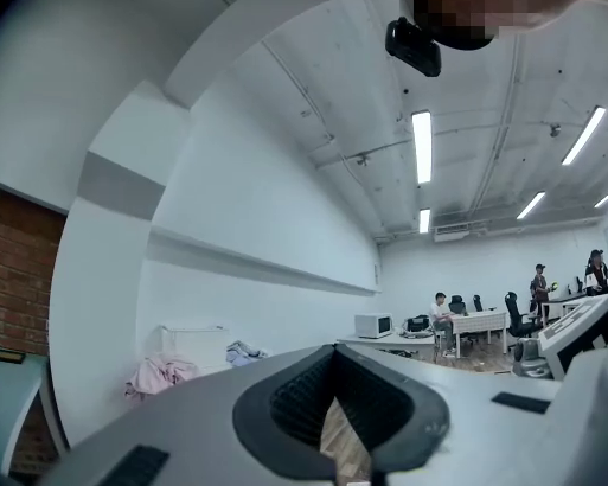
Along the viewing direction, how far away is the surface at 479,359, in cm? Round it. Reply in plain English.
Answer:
Looking through the camera, the surface at 479,359 is about 177 cm away.
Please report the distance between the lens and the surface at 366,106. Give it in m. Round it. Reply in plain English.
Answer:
In camera coordinates, the surface at 366,106 has a depth of 1.76 m.
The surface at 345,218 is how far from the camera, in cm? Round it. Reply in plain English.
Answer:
The camera is separated from the surface at 345,218 by 319 cm.
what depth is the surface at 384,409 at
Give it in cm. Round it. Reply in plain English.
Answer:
From the lens, the surface at 384,409 is about 5 cm away.
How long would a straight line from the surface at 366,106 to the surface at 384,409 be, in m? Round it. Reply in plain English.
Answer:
Measured point to point, the surface at 366,106 and the surface at 384,409 are 2.50 m apart.
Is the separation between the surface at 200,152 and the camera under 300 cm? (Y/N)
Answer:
Y.
